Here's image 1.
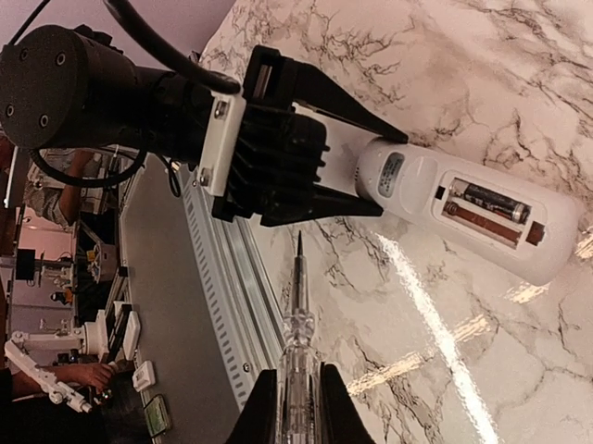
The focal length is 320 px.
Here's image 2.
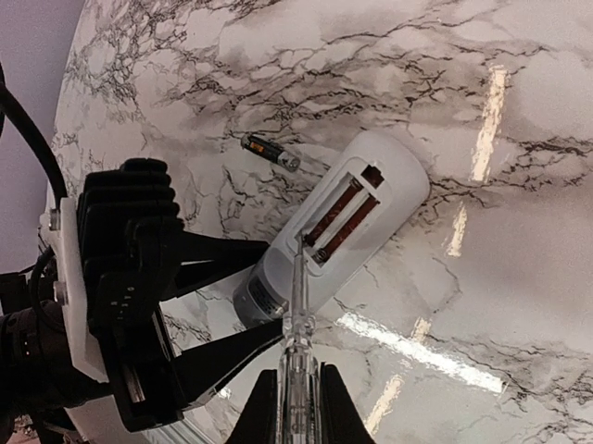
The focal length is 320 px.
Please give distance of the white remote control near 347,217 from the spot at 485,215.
6.7 cm.
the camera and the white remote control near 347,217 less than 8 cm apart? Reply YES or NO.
NO.
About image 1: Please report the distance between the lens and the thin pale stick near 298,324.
10.7 cm.
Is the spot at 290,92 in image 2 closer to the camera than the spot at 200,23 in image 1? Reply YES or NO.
YES.
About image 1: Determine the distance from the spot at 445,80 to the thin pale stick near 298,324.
19.1 cm.
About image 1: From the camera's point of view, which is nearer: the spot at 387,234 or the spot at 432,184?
The spot at 432,184.
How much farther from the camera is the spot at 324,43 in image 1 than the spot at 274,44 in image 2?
10.1 cm.
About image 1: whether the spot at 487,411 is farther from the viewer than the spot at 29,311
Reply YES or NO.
NO.
